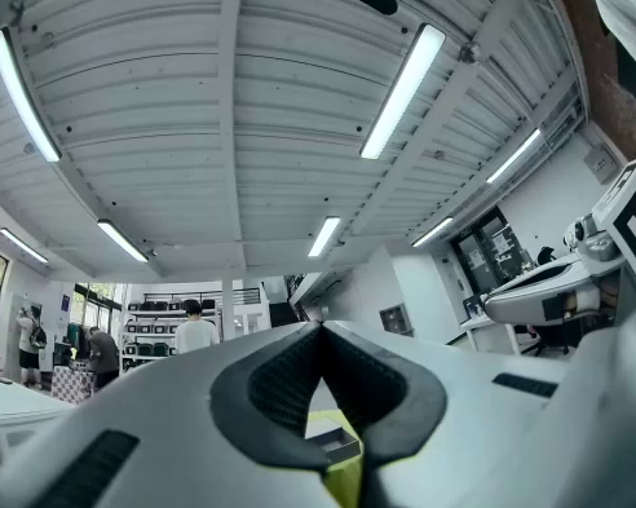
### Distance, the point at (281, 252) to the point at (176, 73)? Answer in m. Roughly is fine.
approximately 3.4 m

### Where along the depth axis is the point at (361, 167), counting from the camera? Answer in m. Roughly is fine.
approximately 2.2 m

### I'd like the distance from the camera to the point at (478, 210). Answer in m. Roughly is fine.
approximately 4.1 m

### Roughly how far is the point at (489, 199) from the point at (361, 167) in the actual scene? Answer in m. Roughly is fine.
approximately 4.0 m

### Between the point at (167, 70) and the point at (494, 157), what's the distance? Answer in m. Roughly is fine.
approximately 4.4 m

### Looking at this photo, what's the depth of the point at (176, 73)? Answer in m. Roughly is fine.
approximately 0.9 m

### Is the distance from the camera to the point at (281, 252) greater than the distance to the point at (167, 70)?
yes

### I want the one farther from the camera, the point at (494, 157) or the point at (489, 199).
the point at (489, 199)

